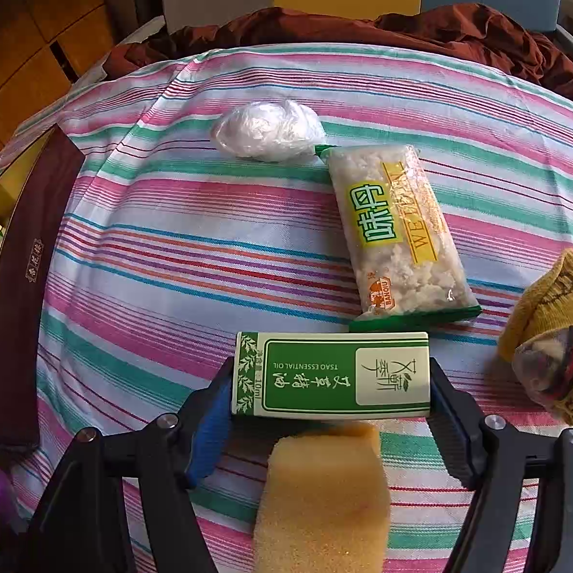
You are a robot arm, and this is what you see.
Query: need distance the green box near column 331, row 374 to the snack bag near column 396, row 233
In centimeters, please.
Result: 7 cm
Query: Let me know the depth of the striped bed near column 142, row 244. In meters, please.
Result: 0.16 m
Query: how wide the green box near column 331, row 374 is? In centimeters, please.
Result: 3 cm
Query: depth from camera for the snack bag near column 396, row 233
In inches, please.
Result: 5 in
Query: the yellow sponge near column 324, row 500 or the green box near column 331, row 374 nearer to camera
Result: the yellow sponge
